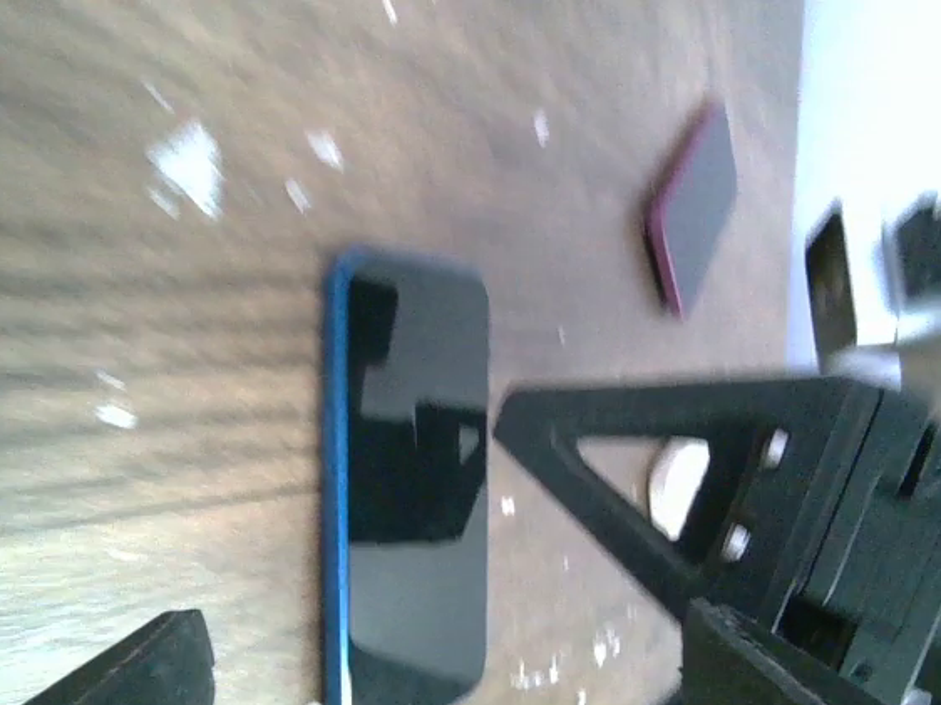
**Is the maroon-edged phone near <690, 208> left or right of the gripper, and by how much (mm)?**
For the maroon-edged phone near <690, 208>: 140 mm to the right.

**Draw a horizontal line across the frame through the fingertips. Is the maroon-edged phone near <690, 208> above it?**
Yes.

